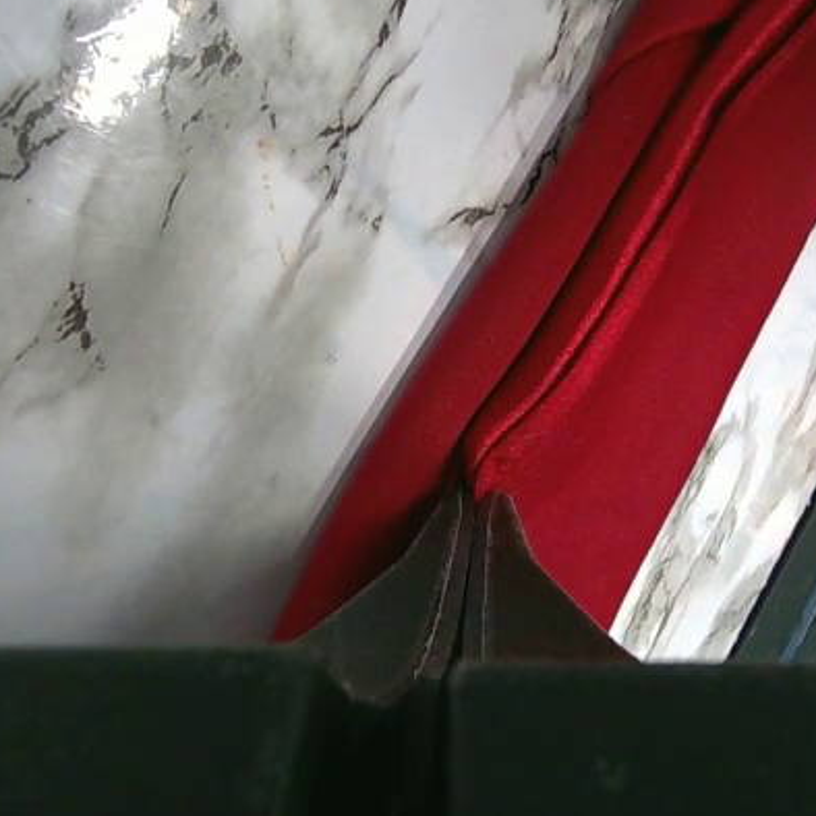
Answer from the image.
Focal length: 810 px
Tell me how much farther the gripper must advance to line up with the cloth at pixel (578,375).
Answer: 24 mm
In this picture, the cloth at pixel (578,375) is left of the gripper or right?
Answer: right
